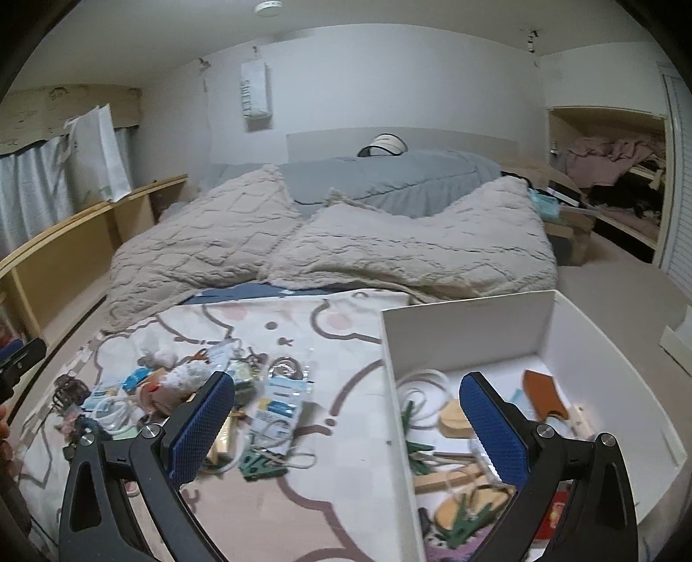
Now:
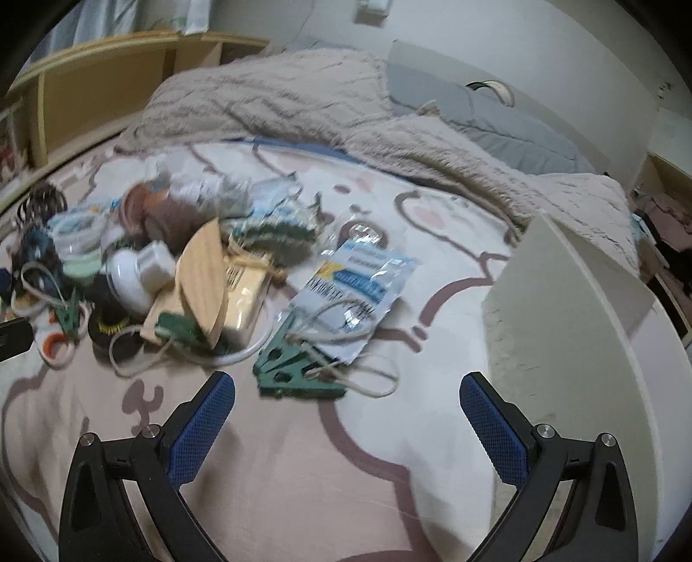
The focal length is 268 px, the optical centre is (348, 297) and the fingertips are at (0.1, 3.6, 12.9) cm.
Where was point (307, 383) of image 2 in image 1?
[267, 469]
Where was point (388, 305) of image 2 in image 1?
[297, 416]
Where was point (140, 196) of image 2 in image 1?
[146, 389]
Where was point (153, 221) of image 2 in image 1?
[160, 404]
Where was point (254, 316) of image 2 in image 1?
[233, 441]
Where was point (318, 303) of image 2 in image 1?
[263, 425]
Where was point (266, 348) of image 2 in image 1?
[243, 457]
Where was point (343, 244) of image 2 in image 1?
[271, 380]
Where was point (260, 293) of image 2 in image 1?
[232, 427]
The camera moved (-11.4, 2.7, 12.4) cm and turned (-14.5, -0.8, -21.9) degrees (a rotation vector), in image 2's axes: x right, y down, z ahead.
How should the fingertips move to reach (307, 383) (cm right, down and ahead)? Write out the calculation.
Same point in image 1: (267, 469)
Lens distortion: too large to triangulate
Depth ≈ 15.0 cm
Right of the camera ≈ -2.4 cm
Down from the camera ≈ 5.0 cm
From the fingertips = (right, down, depth) - fingertips = (-2.4, 5.0, 15.0) - (0.1, 3.6, 12.9) = (-2.5, 1.4, 2.1) cm
If I closed now, would that point be between the fingertips? no
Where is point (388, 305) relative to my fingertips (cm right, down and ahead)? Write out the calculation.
Same point in image 1: (297, 416)
Lens distortion: too large to triangulate
Depth ≈ 18.1 cm
Right of the camera = (x - centre x) · depth / focal length = (388 - 348) · 18.1 / 268 = 2.7 cm
Down from the camera = (y - centre y) · depth / focal length = (305 - 297) · 18.1 / 268 = 0.5 cm
From the fingertips = (right, down, depth) - fingertips = (2.7, 0.5, 18.1) - (0.1, 3.6, 12.9) = (2.6, -3.1, 5.2) cm
If I closed now, would that point be between the fingertips? no
